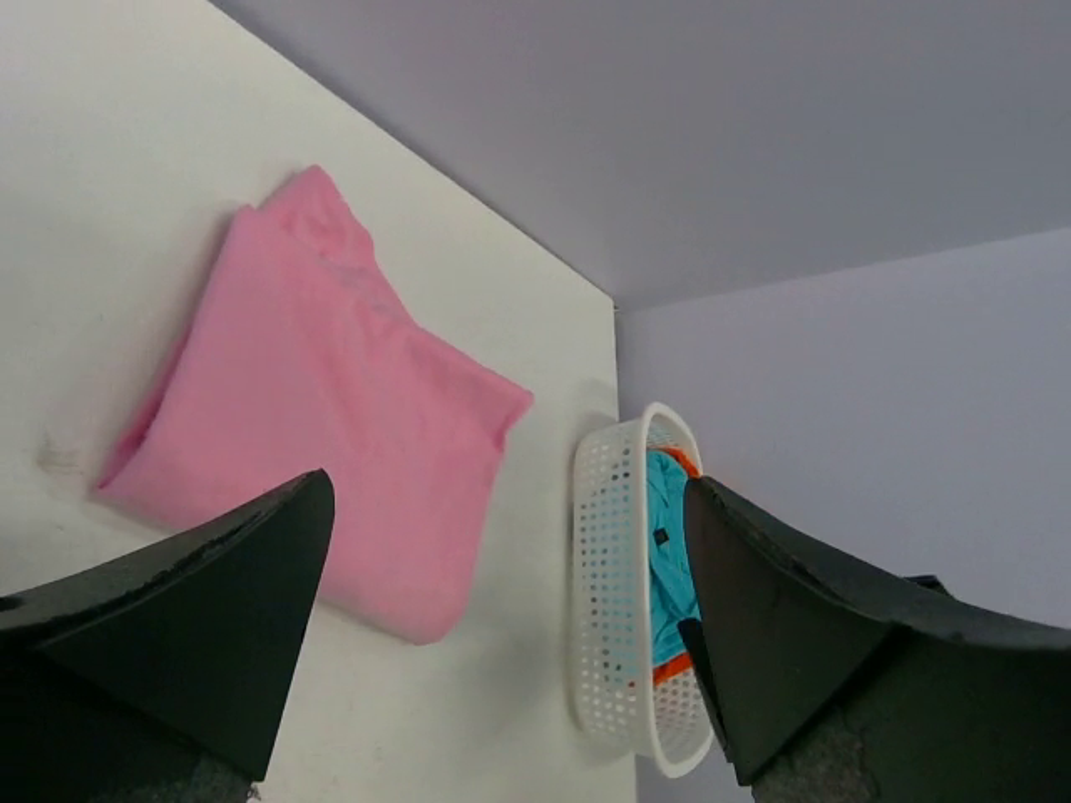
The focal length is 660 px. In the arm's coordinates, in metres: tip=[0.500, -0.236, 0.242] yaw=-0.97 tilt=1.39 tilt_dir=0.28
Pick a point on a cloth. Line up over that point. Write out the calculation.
Cloth: at (303, 368)
Spot straight below the gripper: (23, 533)
Error right in the image ~ 0.109 m
Error up in the image ~ 0.105 m
Image right, in the arm's axes = (cos(yaw), sin(yaw)) = (cos(-0.97), sin(-0.97)) = (0.565, -0.825)
Image up, in the arm's axes = (-sin(yaw), cos(yaw)) = (0.825, 0.565)
Move = error right * image right + error up * image up = 0.109 * (0.565, -0.825) + 0.105 * (0.825, 0.565) = (0.148, -0.031) m
Target = tip + move = (0.500, -0.236) + (0.148, -0.031) = (0.648, -0.267) m
Distance to move = sqrt(0.148**2 + (-0.031)**2) = 0.151 m
Already lined up (within 0.02 m)? 0.151 >= 0.02, so no
